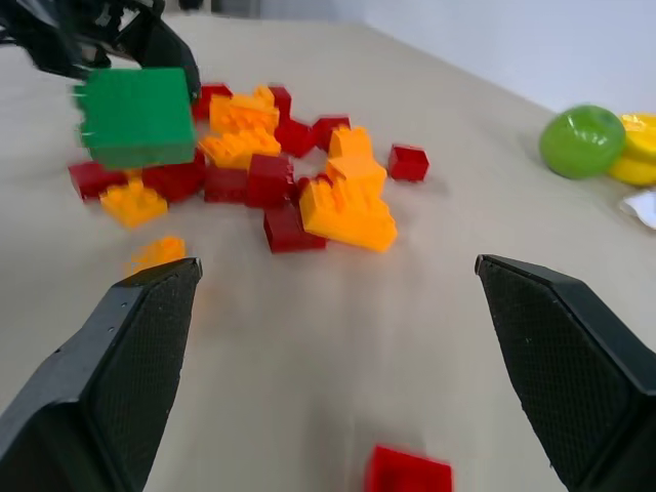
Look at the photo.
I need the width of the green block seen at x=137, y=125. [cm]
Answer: 4.3 centimeters
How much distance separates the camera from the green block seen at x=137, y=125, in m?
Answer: 0.170 meters
